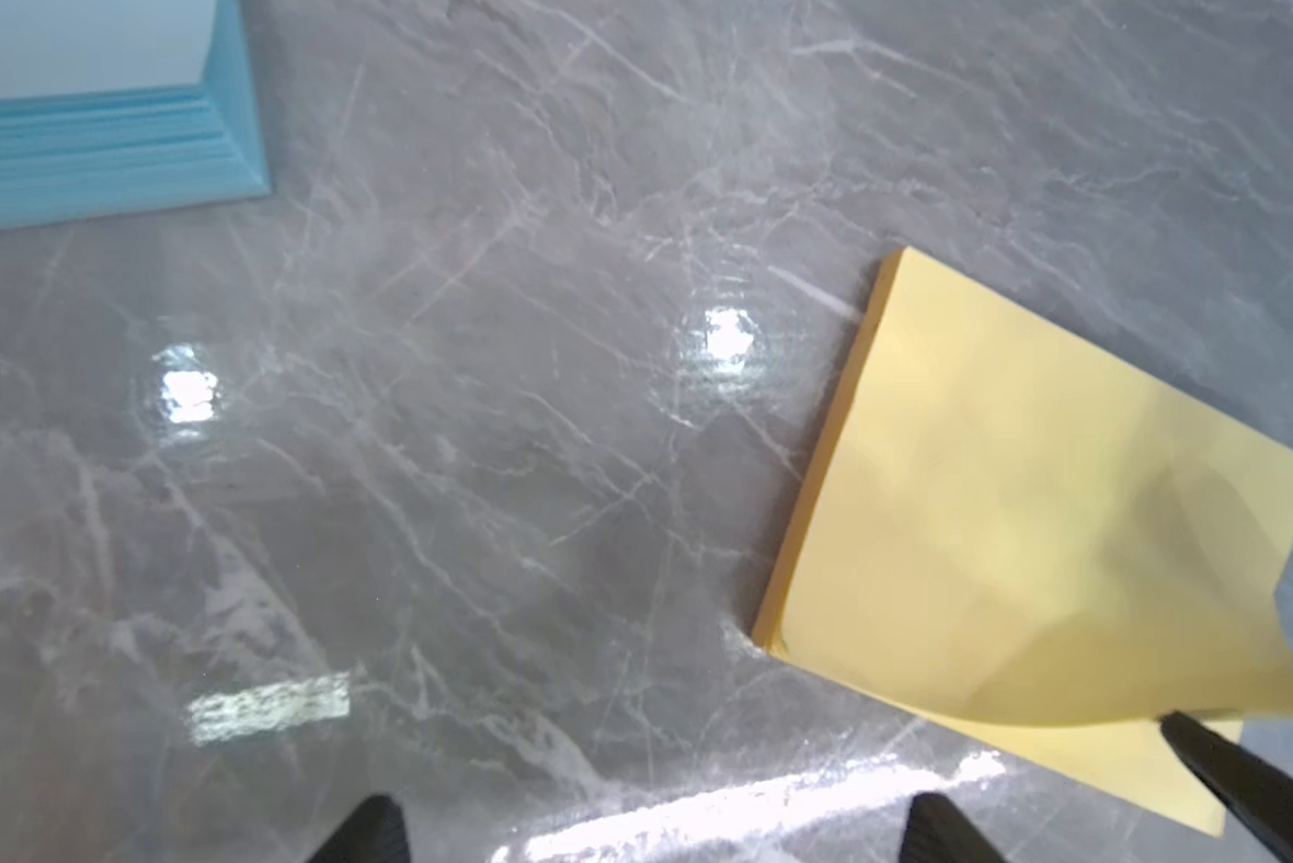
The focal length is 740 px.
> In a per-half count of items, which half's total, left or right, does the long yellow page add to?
right
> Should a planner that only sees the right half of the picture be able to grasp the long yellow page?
yes
